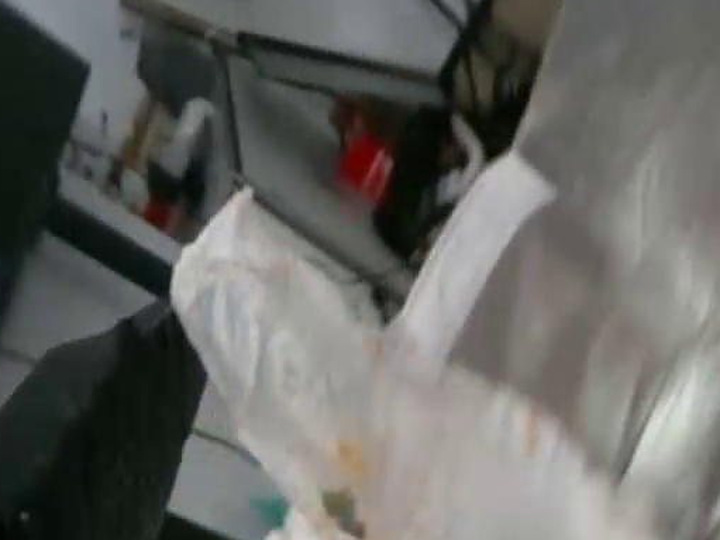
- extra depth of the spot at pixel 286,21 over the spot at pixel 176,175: 0.8 meters
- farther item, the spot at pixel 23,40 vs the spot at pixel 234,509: The spot at pixel 23,40
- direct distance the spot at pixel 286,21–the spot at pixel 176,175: 1.0 meters
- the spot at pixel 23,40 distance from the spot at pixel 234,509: 0.7 meters
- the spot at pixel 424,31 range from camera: 2.9 meters
